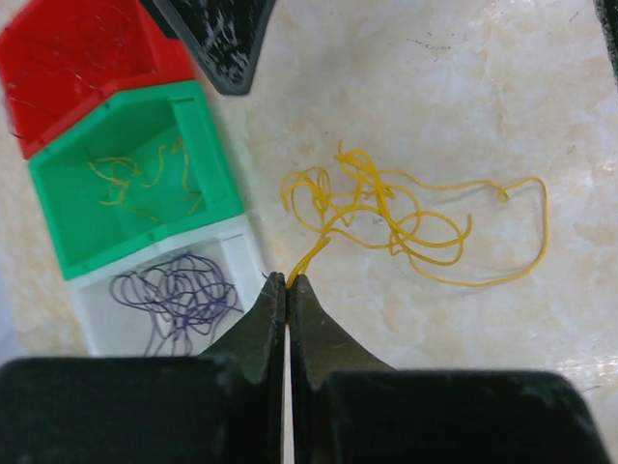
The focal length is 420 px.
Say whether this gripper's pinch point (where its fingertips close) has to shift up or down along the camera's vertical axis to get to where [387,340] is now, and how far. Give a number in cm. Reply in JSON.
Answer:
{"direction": "down", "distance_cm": 6.8}

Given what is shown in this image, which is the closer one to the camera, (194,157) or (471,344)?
(471,344)

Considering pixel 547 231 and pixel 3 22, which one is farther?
pixel 3 22

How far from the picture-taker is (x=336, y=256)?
348mm

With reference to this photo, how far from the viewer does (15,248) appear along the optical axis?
535 mm

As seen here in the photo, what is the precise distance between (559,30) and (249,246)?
260 millimetres

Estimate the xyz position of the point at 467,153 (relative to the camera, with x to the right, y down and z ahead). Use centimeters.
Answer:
(11.1, -5.5, 29.7)

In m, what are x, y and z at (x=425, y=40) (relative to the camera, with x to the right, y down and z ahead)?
(0.082, -0.136, 0.299)

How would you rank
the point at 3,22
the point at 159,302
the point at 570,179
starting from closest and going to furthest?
the point at 570,179, the point at 159,302, the point at 3,22

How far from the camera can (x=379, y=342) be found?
13.50 inches

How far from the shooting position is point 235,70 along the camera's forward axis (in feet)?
0.478

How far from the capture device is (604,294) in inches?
10.86

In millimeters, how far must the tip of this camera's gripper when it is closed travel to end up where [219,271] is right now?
253

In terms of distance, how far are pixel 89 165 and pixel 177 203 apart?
0.342ft

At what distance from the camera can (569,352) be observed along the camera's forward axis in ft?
0.946

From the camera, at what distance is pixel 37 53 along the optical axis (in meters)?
0.399

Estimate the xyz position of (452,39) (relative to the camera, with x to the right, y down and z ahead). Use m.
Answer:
(0.099, -0.133, 0.291)

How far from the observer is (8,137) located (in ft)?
1.675

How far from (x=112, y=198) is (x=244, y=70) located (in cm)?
34.8

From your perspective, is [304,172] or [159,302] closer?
[304,172]

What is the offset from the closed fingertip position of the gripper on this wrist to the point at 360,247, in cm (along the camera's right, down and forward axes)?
(4.8, -0.6, 18.9)

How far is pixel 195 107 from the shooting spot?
1.134ft

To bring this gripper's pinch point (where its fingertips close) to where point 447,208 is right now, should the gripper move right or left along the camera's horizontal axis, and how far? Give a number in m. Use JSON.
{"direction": "right", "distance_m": 0.107}

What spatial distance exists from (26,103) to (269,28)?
24.8 cm

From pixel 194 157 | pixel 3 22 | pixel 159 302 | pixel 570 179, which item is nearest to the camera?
pixel 570 179

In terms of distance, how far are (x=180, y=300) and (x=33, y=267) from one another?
0.259m

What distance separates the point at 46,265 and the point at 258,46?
0.494 meters
